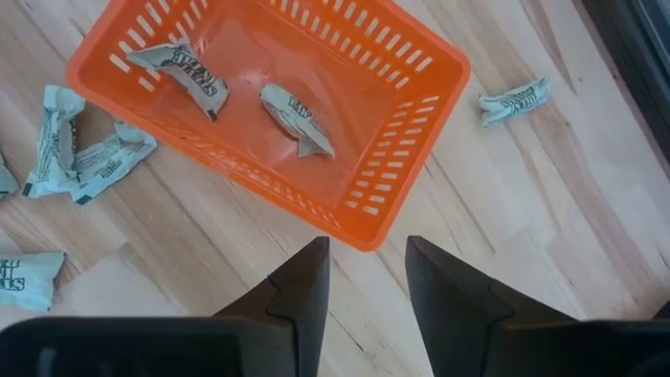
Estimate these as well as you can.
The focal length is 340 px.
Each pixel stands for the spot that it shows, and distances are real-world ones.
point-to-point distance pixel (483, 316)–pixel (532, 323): 0.8 centimetres
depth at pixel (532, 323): 5.7 centimetres
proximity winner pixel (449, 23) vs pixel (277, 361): pixel (277, 361)
